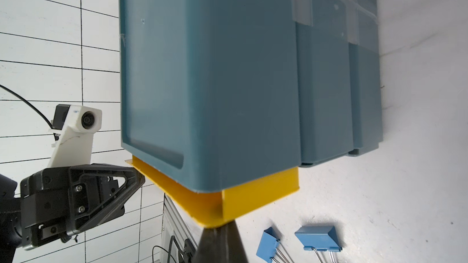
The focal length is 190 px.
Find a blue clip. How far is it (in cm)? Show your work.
Pixel: (318, 237)
Edge pixels: (298, 238), (337, 238)
Span in the image = 337 - 298 = 39 px
Physical span ≈ 5.0 cm
Distance from the camera = focal length * physical span / span in the image = 190 * 5.0 / 39 = 24.4 cm
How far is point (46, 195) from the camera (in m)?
0.190
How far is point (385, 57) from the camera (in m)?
0.203
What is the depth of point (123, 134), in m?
0.216
